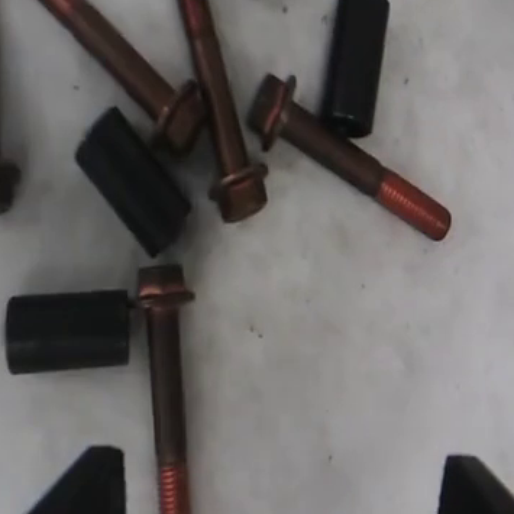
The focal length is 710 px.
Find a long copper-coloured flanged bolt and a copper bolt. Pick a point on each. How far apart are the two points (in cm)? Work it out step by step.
Long copper-coloured flanged bolt: pixel (278, 116), depth ≈ 20.3 cm
Copper bolt: pixel (178, 112), depth ≈ 19.8 cm
Gap across the image ≈ 2.8 cm
Depth gap = 20.3 − 19.8 = 0.5 cm
Total distance = √(gap across the image² + depth gap²) = √(2.8² + 0.5²) = 2.8 cm
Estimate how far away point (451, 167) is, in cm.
22.7
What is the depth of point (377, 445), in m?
0.218
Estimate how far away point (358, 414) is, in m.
0.218
